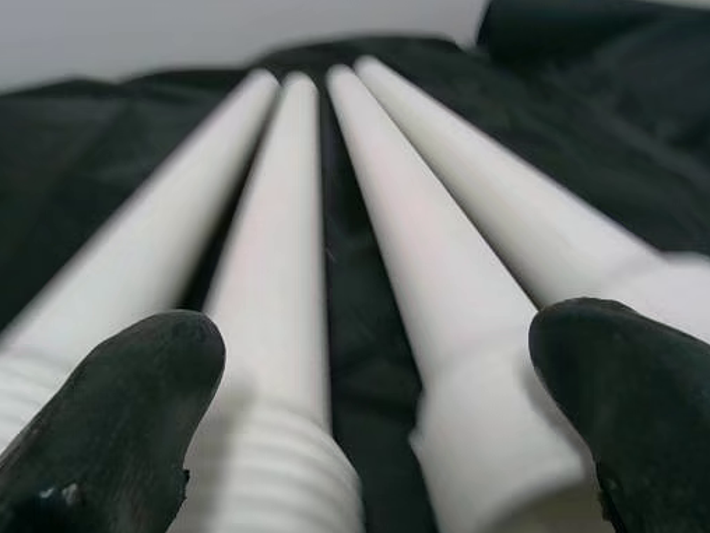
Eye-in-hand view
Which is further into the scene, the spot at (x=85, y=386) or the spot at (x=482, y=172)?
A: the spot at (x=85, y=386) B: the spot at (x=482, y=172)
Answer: B
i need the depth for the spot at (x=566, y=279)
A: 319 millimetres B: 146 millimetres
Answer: B
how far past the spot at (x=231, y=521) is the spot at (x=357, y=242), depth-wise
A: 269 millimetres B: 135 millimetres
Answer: B
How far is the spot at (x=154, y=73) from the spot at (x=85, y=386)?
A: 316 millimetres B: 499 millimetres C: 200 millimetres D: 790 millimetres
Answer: B
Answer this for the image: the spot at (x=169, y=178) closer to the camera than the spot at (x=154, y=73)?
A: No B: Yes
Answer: B
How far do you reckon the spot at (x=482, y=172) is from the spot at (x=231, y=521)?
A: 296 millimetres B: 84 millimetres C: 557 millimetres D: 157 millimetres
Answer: D
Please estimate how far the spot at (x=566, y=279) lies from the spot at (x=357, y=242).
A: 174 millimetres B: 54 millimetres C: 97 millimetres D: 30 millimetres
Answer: C
